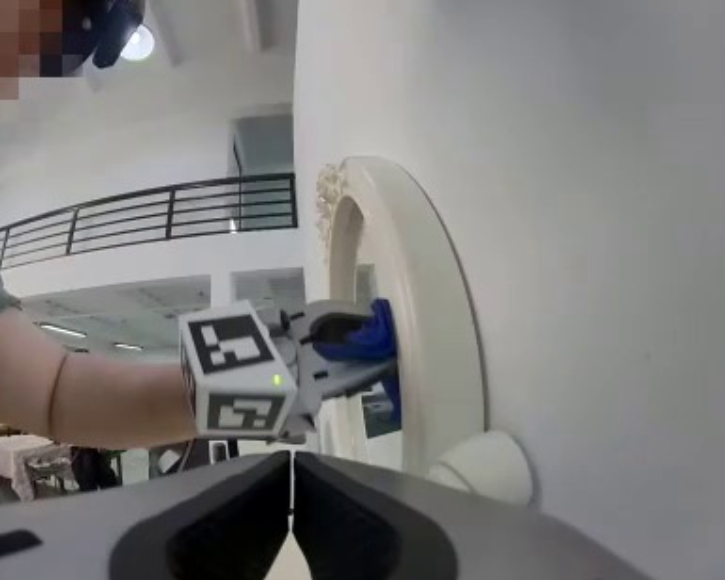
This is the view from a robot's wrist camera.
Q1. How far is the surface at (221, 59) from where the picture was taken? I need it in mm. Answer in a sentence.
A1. It's 3250 mm away.

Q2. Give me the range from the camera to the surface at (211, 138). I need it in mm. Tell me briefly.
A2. Around 3198 mm.

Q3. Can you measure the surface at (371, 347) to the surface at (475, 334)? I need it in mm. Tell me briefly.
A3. roughly 76 mm

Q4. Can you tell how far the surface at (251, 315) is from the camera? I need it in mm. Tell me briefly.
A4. Somewhere near 191 mm.

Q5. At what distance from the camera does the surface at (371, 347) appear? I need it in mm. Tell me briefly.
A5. Approximately 220 mm.

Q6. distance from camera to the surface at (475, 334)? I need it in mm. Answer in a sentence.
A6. I'd say 205 mm.

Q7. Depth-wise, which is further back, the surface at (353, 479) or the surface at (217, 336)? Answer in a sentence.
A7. That would be the surface at (217, 336).

